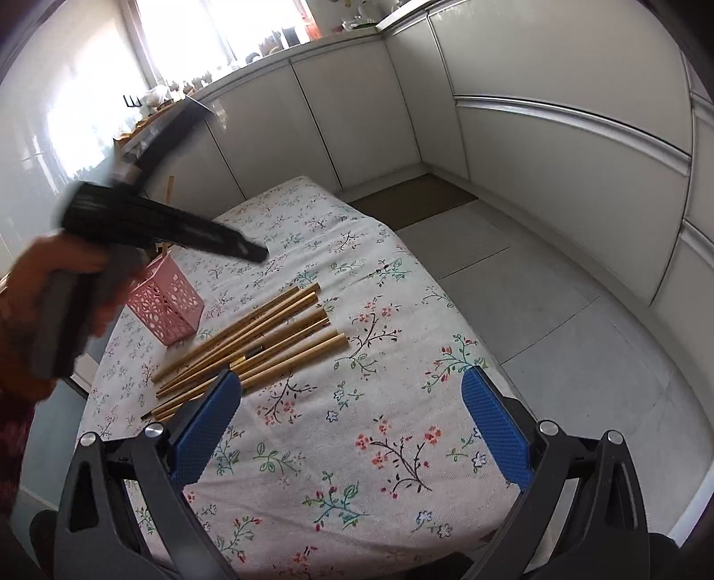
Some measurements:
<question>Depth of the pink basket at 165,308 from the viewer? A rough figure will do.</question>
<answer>approximately 30 cm</answer>
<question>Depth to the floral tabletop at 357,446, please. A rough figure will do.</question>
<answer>approximately 16 cm</answer>
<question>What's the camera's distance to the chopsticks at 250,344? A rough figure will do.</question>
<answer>approximately 27 cm</answer>
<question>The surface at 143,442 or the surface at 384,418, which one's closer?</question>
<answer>the surface at 143,442</answer>
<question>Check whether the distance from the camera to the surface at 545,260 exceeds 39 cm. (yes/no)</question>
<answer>yes</answer>
